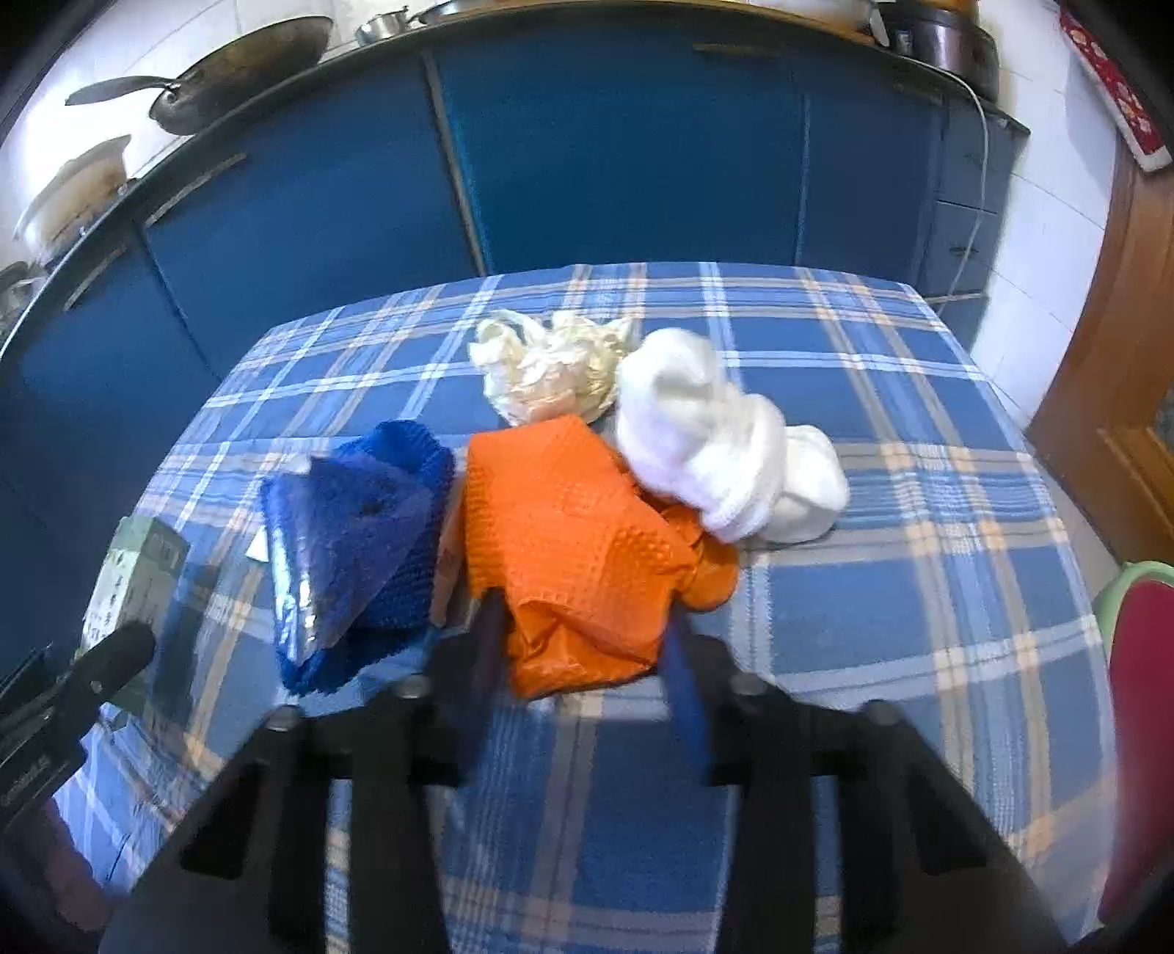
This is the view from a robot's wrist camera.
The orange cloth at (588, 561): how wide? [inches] approximately 2.6in
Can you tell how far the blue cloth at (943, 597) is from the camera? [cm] approximately 11.0cm
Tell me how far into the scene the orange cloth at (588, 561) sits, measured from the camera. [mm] approximately 108mm
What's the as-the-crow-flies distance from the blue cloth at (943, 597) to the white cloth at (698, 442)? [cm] approximately 10.2cm
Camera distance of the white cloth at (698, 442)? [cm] approximately 11.3cm
